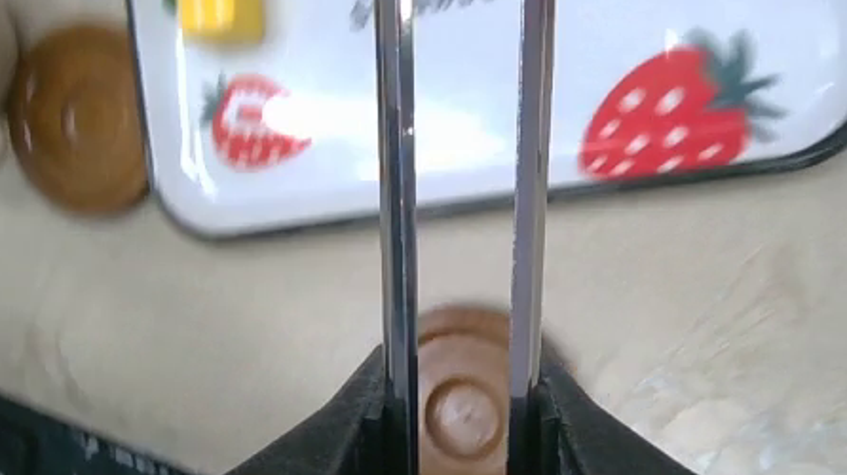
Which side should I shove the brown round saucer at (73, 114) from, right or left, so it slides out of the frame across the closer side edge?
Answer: right
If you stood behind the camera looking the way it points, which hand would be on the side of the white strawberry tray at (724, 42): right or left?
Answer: right
